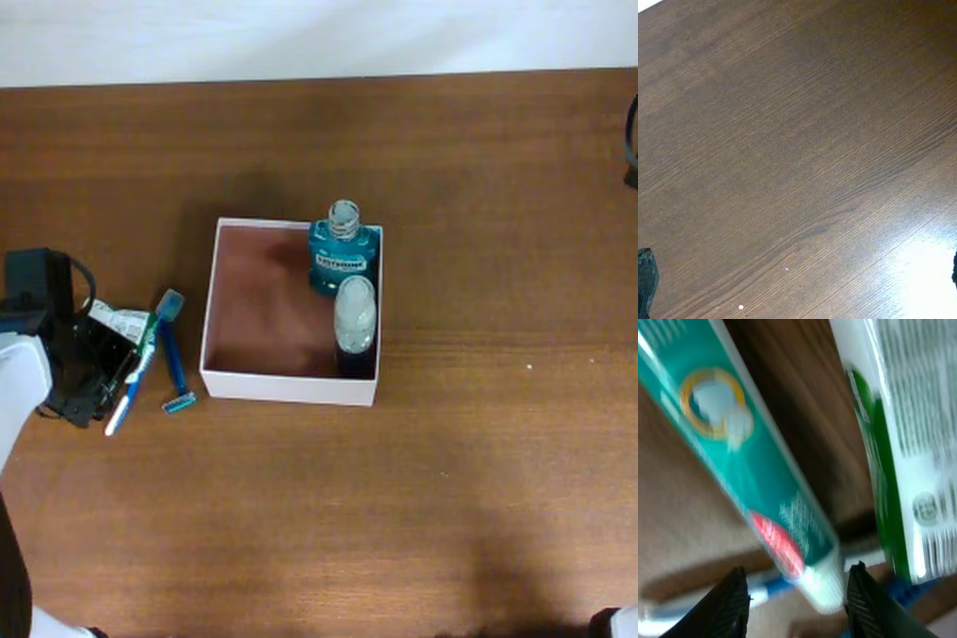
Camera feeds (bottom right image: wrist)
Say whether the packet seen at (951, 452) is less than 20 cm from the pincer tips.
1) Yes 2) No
1)

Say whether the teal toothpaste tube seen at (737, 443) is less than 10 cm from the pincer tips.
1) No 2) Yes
2)

